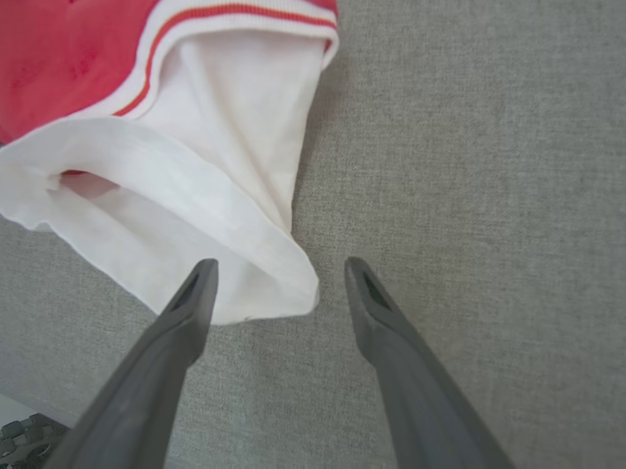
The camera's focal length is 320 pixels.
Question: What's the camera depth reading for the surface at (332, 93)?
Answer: ~13.4 cm

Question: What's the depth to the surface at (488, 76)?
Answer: ~12.2 cm

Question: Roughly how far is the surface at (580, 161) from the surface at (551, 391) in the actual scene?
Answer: ~7.6 cm

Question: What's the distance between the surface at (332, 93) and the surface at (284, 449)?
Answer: ~14.5 cm

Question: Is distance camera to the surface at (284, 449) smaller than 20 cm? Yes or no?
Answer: yes

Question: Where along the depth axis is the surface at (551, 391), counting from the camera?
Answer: ~10.4 cm

